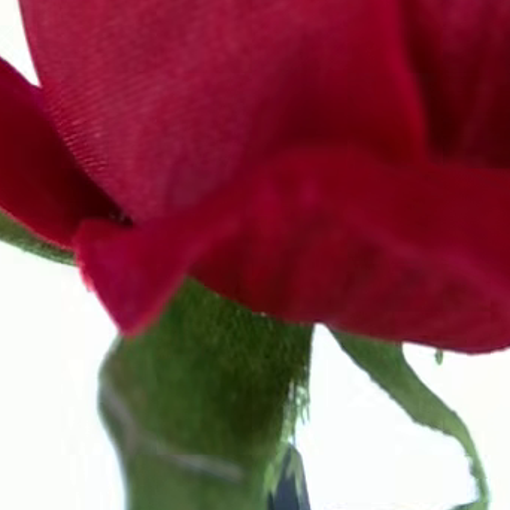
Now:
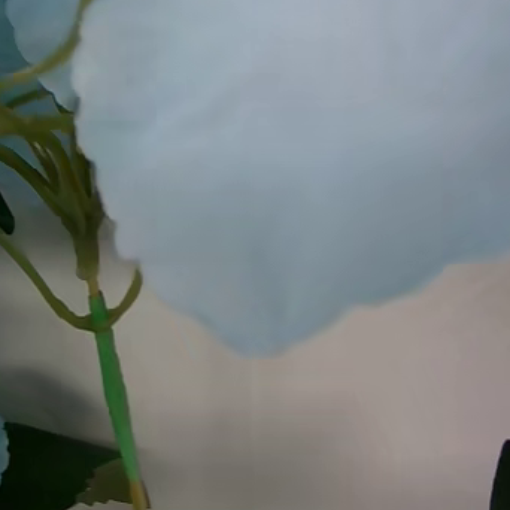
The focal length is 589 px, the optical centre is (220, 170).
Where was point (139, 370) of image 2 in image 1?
out of view
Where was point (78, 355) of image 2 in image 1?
out of view
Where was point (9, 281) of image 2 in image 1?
out of view
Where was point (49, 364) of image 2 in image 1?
out of view
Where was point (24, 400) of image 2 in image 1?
out of view
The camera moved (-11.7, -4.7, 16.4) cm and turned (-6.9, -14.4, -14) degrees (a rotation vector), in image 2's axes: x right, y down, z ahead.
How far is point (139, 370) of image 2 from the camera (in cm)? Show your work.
Same point in image 1: out of view, so can't triangulate
Estimated depth ≈ 16.2 cm
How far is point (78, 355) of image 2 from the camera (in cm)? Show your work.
Same point in image 1: out of view, so can't triangulate
Estimated depth ≈ 16.3 cm
